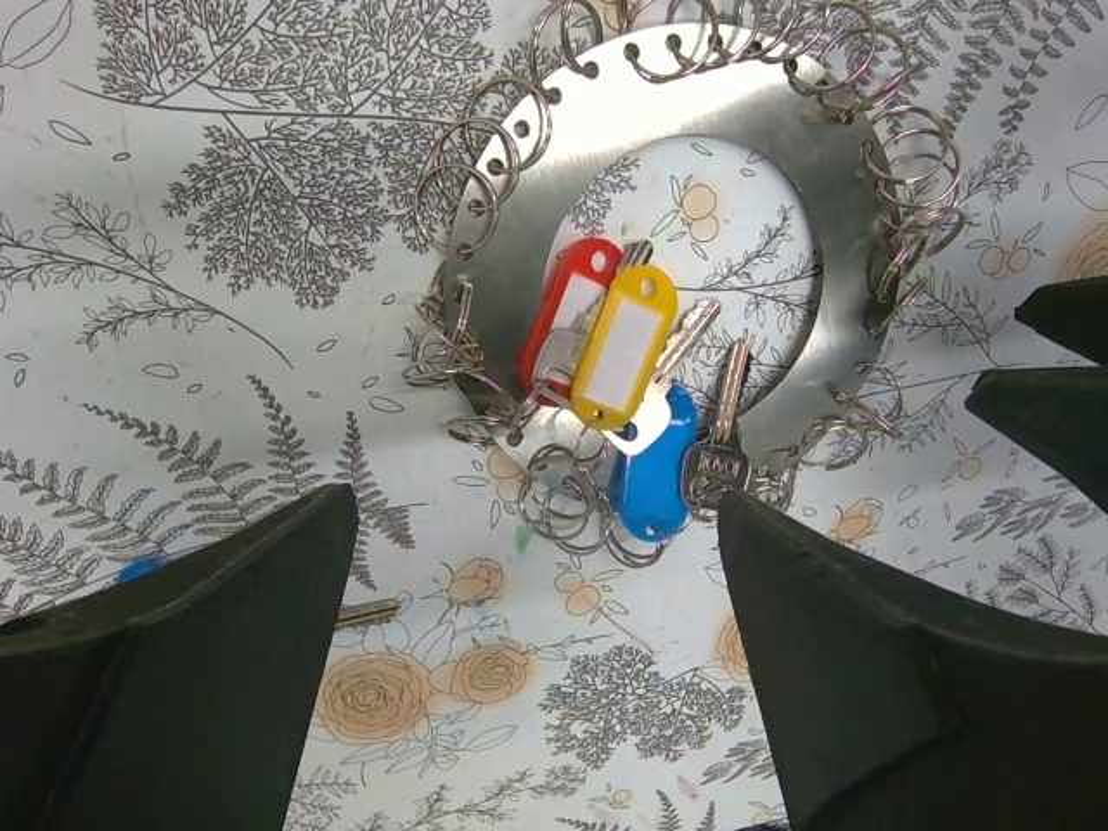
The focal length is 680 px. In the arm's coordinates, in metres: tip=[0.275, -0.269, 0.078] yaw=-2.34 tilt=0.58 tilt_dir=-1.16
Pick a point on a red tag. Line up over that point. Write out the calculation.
Red tag: at (582, 277)
Where the gripper would land: (492, 422)
Offset right in the picture ≈ 0.025 m
Offset up in the picture ≈ 0.041 m
Picture right, in the arm's axes = (cos(yaw), sin(yaw)) = (cos(-2.34), sin(-2.34)) = (-0.696, -0.718)
Picture up, in the arm's axes = (-sin(yaw), cos(yaw)) = (0.718, -0.696)
Move = offset right × picture right + offset up × picture up = 0.025 × (-0.696, -0.718) + 0.041 × (0.718, -0.696) = (0.012, -0.046) m
New position = tip + move = (0.275, -0.269) + (0.012, -0.046) = (0.287, -0.315) m
Distance to move = √(0.012² + (-0.046)²) = 0.048 m
Lined up before the move (within 0.02 m)? 0.048 ≥ 0.02, so no
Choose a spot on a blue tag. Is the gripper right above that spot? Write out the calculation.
Blue tag: at (644, 485)
Where the gripper would land: (492, 422)
Offset right in the picture ≈ 0.044 m
Offset up in the picture ≈ -0.019 m
Picture right, in the arm's axes = (cos(yaw), sin(yaw)) = (cos(-2.34), sin(-2.34)) = (-0.696, -0.718)
Picture up, in the arm's axes = (-sin(yaw), cos(yaw)) = (0.718, -0.696)
Move = offset right × picture right + offset up × picture up = 0.044 × (-0.696, -0.718) + (-0.019) × (0.718, -0.696) = (-0.044, -0.018) m
New position = tip + move = (0.275, -0.269) + (-0.044, -0.018) = (0.231, -0.287) m
Distance to move = √((-0.044)² + (-0.018)²) = 0.048 m
Lined up (within 0.02 m)? 0.048 ≥ 0.02, so no
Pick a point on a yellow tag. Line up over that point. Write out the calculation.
Yellow tag: at (632, 328)
Where the gripper would land: (492, 422)
Offset right in the picture ≈ 0.039 m
Offset up in the picture ≈ 0.028 m
Picture right, in the arm's axes = (cos(yaw), sin(yaw)) = (cos(-2.34), sin(-2.34)) = (-0.696, -0.718)
Picture up, in the arm's axes = (-sin(yaw), cos(yaw)) = (0.718, -0.696)
Move = offset right × picture right + offset up × picture up = 0.039 × (-0.696, -0.718) + 0.028 × (0.718, -0.696) = (-0.007, -0.047) m
New position = tip + move = (0.275, -0.269) + (-0.007, -0.047) = (0.268, -0.316) m
Distance to move = √((-0.007)² + (-0.047)²) = 0.048 m
Lined up before the move (within 0.02 m)? 0.048 ≥ 0.02, so no
